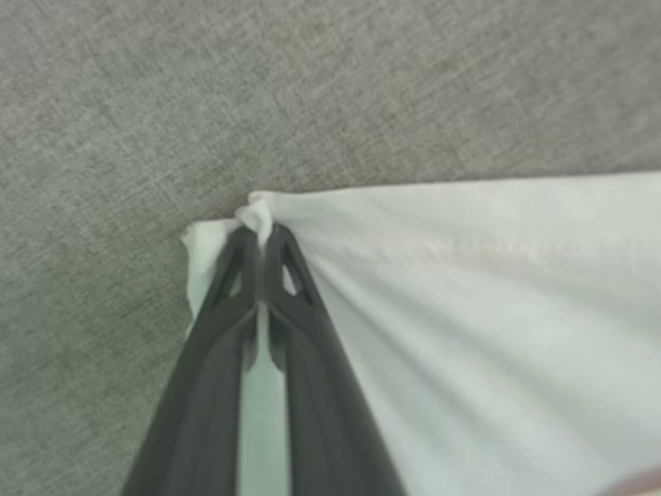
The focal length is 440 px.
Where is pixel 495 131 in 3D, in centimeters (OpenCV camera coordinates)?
(3.0, -2.1, 8.4)

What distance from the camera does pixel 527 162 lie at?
0.086 metres

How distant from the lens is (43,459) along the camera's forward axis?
0.304ft

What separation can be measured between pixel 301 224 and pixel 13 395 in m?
0.074

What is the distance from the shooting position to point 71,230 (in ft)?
0.260

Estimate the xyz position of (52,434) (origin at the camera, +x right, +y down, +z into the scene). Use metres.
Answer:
(-0.062, 0.043, 0.091)

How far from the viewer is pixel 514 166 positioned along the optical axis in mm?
86

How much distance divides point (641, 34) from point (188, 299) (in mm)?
96

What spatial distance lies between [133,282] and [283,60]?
0.171 ft

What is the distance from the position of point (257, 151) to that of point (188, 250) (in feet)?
0.078

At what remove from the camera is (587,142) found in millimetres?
86

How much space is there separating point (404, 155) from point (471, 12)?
0.088 ft

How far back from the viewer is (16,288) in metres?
0.081

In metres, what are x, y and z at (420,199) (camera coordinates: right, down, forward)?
(0.016, -0.009, 0.085)

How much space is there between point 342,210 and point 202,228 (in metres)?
0.027

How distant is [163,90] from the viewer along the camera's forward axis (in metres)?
0.074

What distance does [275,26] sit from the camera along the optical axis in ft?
0.243

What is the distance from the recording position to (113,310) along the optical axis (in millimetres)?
84
